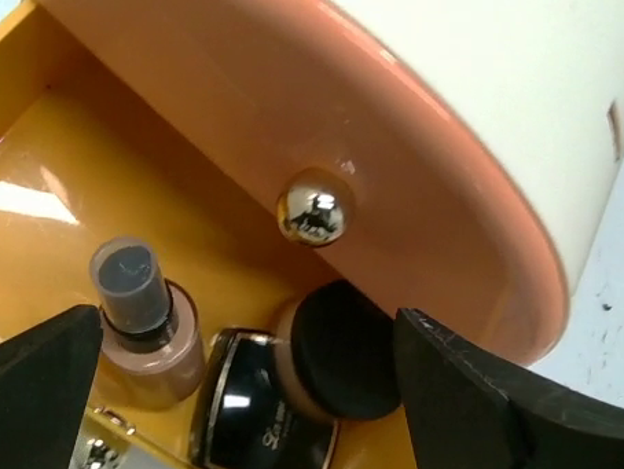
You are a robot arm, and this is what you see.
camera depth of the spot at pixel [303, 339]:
21.5 cm.
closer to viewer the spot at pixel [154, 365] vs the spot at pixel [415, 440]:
The spot at pixel [415, 440].
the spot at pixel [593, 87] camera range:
16.3 cm.
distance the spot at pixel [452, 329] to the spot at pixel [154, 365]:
10.6 cm.
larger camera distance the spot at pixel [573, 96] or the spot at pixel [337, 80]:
The spot at pixel [573, 96].
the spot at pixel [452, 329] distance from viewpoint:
19.7 cm.
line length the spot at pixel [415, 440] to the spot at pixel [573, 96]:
10.3 cm.
